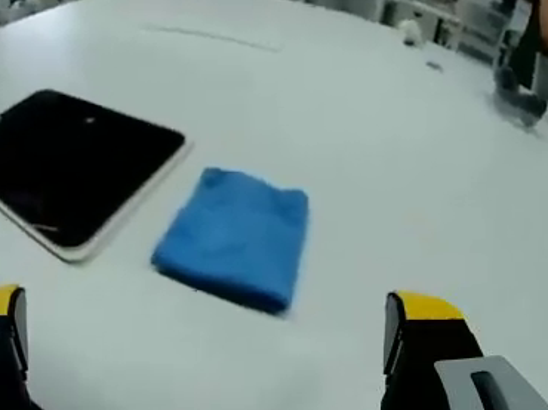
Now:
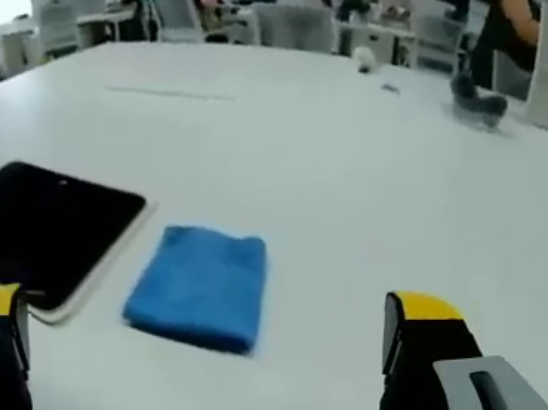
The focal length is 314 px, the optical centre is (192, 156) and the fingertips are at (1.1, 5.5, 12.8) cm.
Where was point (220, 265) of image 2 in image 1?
[259, 215]
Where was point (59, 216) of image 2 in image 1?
[90, 149]
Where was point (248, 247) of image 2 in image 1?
[289, 200]
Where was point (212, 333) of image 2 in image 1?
[246, 288]
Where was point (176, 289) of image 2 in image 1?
[212, 236]
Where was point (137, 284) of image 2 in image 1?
[169, 228]
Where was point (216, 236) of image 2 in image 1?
[258, 183]
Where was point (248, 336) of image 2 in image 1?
[283, 295]
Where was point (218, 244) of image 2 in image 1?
[259, 193]
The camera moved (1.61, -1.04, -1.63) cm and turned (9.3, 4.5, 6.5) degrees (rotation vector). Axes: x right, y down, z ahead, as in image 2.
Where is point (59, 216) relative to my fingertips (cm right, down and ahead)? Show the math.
In image 1: (90, 149)
Lens distortion: too large to triangulate
Estimated depth ≈ 28.6 cm
Right of the camera ≈ -13.1 cm
Down from the camera ≈ 6.0 cm
Offset = (right, down, depth) - fingertips = (-13.1, 6.0, 28.6) - (1.1, 5.5, 12.8) = (-14.2, 0.5, 15.8) cm
Between the fingers? no
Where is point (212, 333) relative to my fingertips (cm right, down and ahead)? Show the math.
In image 1: (246, 288)
Lens distortion: too large to triangulate
Estimated depth ≈ 17.3 cm
Right of the camera ≈ 1.2 cm
Down from the camera ≈ 11.1 cm
Offset = (right, down, depth) - fingertips = (1.2, 11.1, 17.3) - (1.1, 5.5, 12.8) = (0.1, 5.6, 4.5) cm
Between the fingers? no
